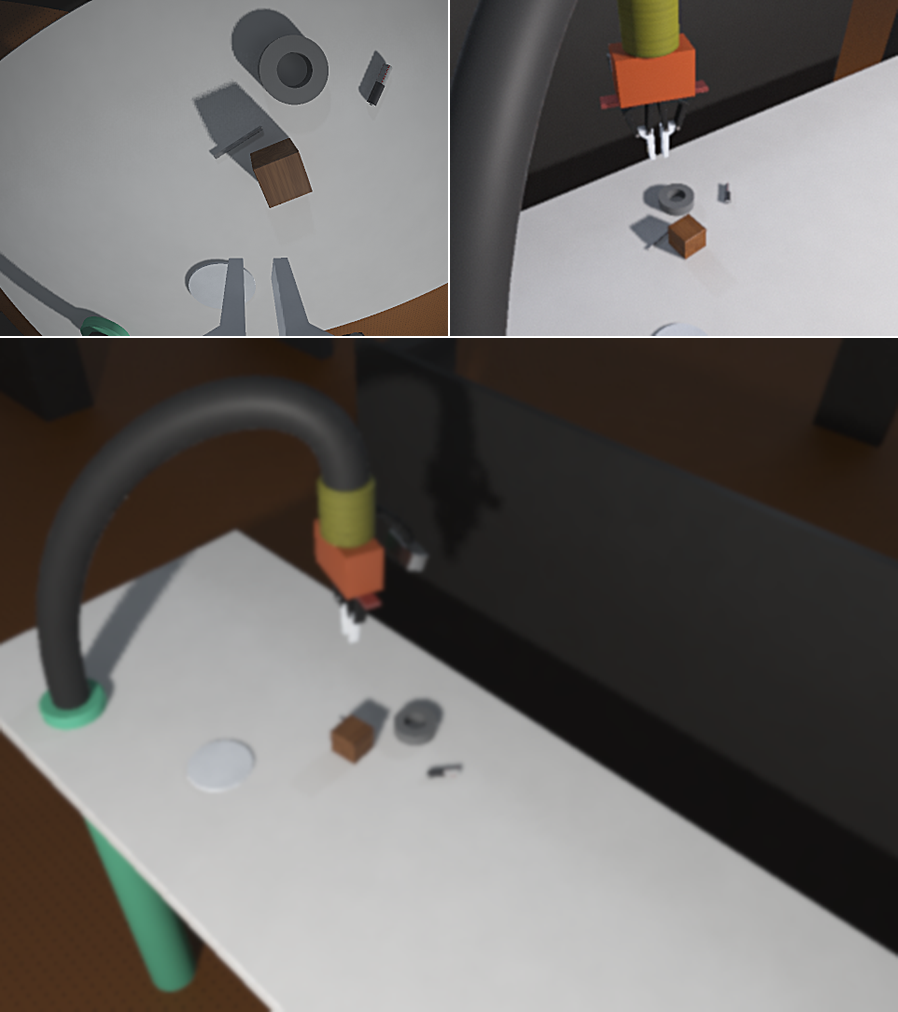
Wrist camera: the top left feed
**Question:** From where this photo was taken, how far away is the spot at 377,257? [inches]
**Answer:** 13 inches

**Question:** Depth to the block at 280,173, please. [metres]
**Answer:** 0.24 metres

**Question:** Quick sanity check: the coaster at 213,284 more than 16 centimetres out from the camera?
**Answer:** yes

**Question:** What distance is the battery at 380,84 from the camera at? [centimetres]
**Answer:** 24 centimetres

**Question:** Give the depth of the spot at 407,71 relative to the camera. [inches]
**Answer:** 9 inches

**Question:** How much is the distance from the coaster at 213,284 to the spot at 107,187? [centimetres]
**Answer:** 18 centimetres

